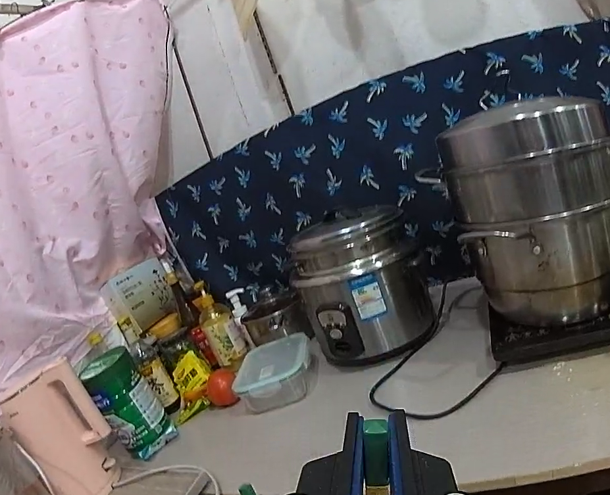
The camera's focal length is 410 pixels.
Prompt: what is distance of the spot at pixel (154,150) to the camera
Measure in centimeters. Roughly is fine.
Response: around 115 centimeters

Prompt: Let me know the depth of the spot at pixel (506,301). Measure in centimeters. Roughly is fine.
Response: around 56 centimeters

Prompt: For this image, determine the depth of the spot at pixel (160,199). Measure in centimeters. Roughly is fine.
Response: around 117 centimeters

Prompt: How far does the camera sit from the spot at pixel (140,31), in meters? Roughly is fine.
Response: around 1.04 meters

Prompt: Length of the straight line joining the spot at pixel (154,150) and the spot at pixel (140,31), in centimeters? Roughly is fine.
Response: around 38 centimeters

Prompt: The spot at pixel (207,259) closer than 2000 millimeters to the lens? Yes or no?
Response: yes

